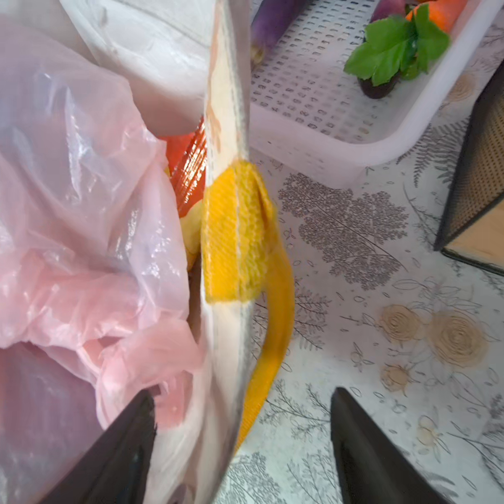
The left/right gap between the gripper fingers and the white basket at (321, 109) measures 8.8 centimeters to the right.
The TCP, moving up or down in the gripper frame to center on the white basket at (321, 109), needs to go 7.3 centimeters up.
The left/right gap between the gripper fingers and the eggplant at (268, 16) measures 3.4 centimeters to the right.
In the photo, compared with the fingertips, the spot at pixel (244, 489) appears lower.
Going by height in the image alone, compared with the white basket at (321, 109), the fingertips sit lower.
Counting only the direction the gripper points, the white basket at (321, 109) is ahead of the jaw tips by 26.9 centimeters.
